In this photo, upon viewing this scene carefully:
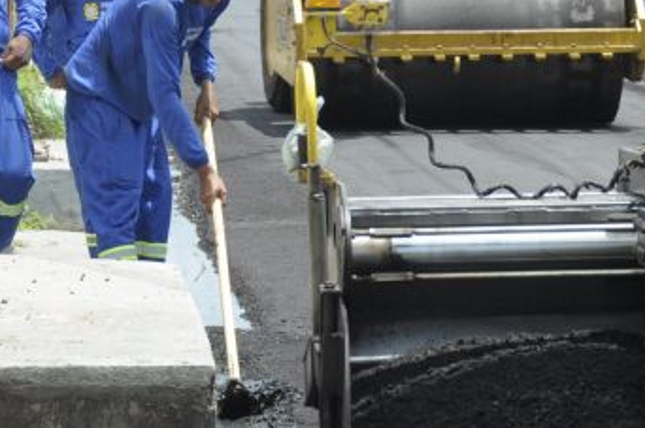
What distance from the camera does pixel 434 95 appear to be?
15.3 m

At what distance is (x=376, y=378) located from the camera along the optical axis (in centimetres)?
632

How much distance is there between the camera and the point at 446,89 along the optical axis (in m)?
15.3

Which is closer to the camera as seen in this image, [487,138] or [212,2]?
[212,2]

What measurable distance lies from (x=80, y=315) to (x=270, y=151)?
26.9 feet

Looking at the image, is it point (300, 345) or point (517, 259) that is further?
point (300, 345)

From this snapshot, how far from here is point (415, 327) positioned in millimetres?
6397

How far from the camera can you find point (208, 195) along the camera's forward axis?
26.4 ft

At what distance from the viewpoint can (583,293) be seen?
20.9 feet

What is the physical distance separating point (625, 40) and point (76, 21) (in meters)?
5.91

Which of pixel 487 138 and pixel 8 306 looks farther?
pixel 487 138

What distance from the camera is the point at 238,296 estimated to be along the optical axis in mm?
9801

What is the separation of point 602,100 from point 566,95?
25 cm

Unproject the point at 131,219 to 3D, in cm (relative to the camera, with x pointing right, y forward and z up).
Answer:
(-69, 839, -2)

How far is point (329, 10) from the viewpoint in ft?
48.7

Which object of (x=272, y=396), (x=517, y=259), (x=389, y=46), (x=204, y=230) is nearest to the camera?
(x=517, y=259)

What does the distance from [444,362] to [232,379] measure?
1.43 meters

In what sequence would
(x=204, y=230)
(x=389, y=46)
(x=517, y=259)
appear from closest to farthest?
1. (x=517, y=259)
2. (x=204, y=230)
3. (x=389, y=46)

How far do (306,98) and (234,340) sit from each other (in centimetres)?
150

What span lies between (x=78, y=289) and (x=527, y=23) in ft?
27.4

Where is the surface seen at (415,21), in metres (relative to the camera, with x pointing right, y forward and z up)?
(0.60, 15.01, 1.24)

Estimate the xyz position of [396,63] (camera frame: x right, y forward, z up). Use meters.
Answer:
(0.48, 15.12, 0.98)

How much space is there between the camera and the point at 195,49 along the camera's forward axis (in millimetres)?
8762
